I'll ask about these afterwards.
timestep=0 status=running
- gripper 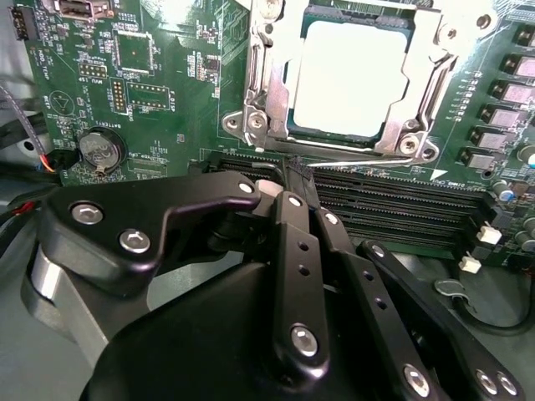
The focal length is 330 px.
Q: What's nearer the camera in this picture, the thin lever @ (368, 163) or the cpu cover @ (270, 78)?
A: the cpu cover
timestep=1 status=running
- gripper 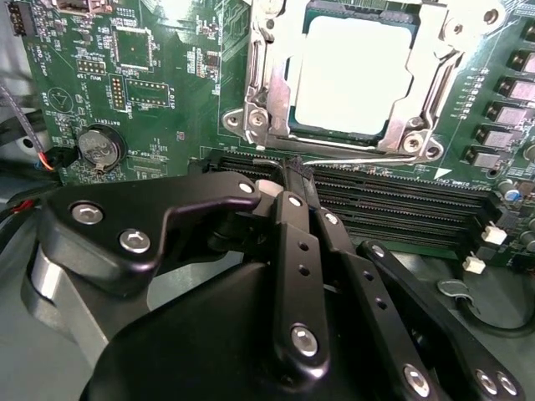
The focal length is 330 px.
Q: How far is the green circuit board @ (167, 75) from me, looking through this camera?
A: 0.148 m
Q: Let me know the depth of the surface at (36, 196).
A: 0.179 m
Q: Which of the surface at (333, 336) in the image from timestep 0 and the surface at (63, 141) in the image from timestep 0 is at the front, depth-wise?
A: the surface at (333, 336) in the image from timestep 0
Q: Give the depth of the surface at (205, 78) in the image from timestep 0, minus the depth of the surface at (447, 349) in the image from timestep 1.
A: 0.064 m
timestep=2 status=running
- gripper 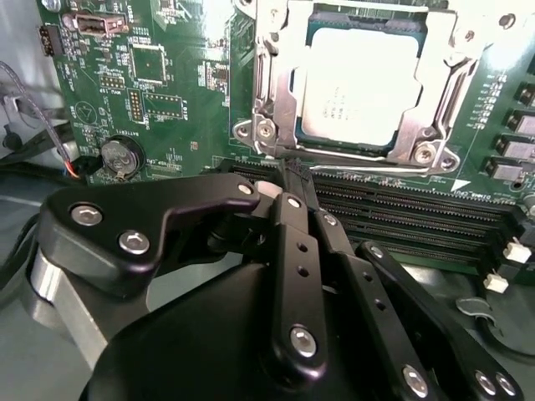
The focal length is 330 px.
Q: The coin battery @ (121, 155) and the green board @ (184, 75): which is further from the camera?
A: the coin battery
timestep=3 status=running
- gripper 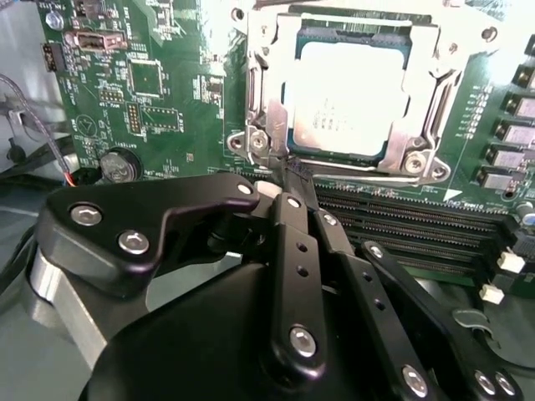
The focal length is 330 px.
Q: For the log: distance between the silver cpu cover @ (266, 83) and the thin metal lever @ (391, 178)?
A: 0.070 m
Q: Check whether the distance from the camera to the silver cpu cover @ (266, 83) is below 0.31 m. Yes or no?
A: yes
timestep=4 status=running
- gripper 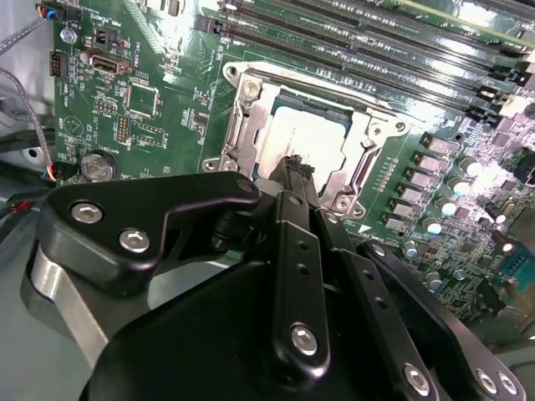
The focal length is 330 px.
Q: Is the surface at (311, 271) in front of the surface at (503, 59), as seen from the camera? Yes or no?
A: yes
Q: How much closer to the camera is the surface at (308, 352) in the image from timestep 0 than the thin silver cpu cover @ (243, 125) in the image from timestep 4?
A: 0.118 m
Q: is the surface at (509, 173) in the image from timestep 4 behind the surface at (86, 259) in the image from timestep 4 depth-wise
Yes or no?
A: yes
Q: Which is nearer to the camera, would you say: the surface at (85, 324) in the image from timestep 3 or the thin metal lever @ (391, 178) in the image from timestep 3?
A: the surface at (85, 324) in the image from timestep 3
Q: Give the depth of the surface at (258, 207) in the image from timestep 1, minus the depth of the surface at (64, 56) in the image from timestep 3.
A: -0.047 m
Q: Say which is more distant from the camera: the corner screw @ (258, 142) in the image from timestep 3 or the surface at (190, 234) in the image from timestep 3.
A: the corner screw @ (258, 142) in the image from timestep 3
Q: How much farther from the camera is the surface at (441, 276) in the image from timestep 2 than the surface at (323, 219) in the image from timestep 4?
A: 0.060 m
